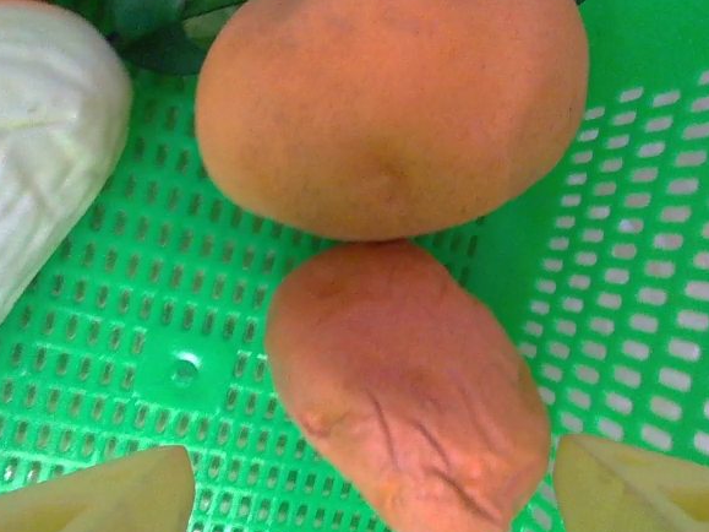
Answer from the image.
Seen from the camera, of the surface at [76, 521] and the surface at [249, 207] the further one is the surface at [249, 207].
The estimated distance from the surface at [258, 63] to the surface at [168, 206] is 7 cm.
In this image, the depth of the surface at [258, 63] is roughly 9 cm.
